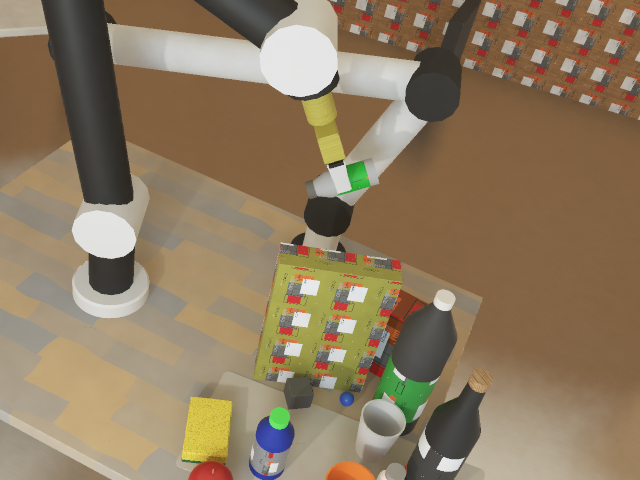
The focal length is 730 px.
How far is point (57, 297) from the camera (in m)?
1.361
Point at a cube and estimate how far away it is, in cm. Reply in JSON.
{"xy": [298, 392], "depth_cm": 125.7}
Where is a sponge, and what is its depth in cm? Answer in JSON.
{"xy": [207, 430], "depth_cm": 118.0}
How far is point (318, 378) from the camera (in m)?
1.309
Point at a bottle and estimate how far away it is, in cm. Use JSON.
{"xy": [419, 358], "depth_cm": 114.2}
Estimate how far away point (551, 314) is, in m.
2.581
